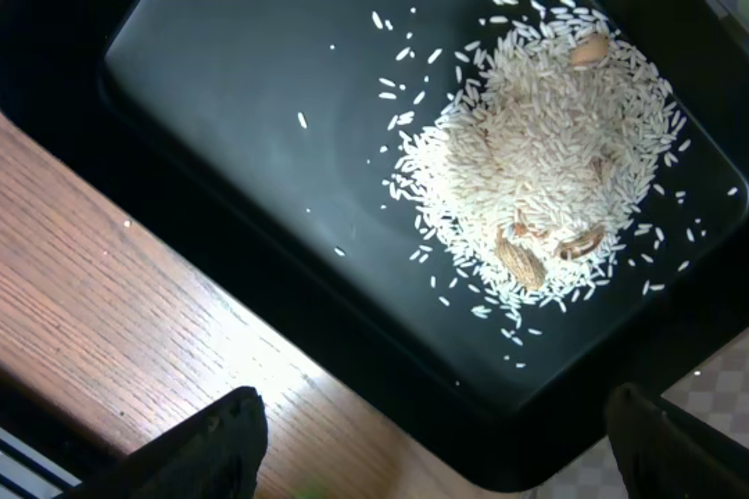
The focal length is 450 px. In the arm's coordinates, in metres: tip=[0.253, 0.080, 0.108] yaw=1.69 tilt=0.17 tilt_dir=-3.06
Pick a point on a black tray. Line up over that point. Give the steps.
Black tray: at (508, 434)
Going straight down, the gripper lands at: (430, 251)
Error right in the picture ≈ 0.041 m
Error up in the picture ≈ -0.094 m
Picture right, in the arm's axes = (cos(yaw), sin(yaw)) = (cos(1.69), sin(1.69)) = (-0.119, 0.993)
Picture up, in the arm's axes = (-sin(yaw), cos(yaw)) = (-0.993, -0.119)
Move = error right * picture right + error up * picture up = 0.041 * (-0.119, 0.993) + (-0.094) * (-0.993, -0.119) = (0.088, 0.052) m
Goal = tip + move = (0.253, 0.080) + (0.088, 0.052) = (0.341, 0.132) m
Distance to move = sqrt(0.088^2 + 0.052^2) = 0.102 m
Lined up before the move (within 0.02 m)? 0.102 >= 0.02, so no
